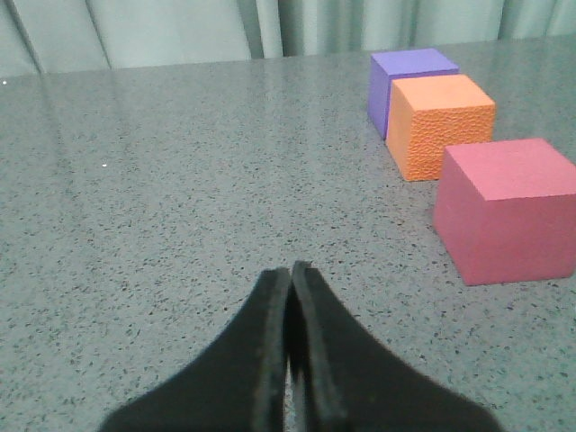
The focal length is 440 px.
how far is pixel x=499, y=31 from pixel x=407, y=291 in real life Around 21.5 inches.
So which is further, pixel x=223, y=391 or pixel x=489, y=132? Pixel x=489, y=132 lies farther out.
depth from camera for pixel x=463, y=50 The depth is 23.8 inches.
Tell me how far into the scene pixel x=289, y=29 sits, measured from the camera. 25.1 inches from the camera.
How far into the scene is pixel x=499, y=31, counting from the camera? 25.4 inches from the camera.
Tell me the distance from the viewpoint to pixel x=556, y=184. About 8.9 inches from the camera.
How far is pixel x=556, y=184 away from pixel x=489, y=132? Somewhere around 4.1 inches.
